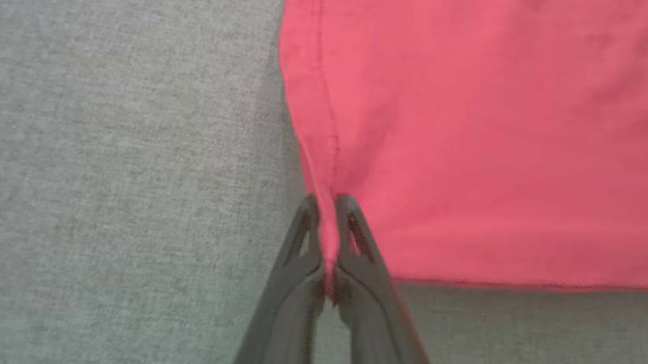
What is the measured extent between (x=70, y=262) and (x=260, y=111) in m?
0.083

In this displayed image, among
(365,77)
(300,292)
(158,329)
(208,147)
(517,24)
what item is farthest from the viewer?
(517,24)

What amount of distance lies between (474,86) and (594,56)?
0.330 feet

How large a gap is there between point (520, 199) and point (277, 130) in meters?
0.109

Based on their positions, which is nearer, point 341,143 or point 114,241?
point 114,241

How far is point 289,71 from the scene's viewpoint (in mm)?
149

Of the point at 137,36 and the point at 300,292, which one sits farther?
the point at 137,36

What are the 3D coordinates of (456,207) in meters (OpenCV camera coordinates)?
(0.054, 0.010, 0.155)

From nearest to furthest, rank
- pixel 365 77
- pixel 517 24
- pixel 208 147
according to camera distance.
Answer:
1. pixel 208 147
2. pixel 365 77
3. pixel 517 24

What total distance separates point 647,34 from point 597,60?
0.227 ft

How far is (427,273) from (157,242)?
9.4 cm

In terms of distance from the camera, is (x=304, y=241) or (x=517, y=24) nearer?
(x=304, y=241)

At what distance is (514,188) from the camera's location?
0.169 meters

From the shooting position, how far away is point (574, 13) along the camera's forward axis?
0.784ft

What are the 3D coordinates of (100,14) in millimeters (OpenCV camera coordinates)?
(-89, -67, 151)

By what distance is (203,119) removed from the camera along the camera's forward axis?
146 mm

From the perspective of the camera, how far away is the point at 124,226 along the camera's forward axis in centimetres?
12.6

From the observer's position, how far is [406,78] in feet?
0.581

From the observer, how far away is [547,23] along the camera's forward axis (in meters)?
0.226

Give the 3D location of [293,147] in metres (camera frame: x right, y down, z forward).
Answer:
(-0.012, -0.014, 0.151)

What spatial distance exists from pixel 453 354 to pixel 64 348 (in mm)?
127

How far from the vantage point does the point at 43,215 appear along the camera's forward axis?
0.121 meters

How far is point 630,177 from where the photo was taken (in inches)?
7.58
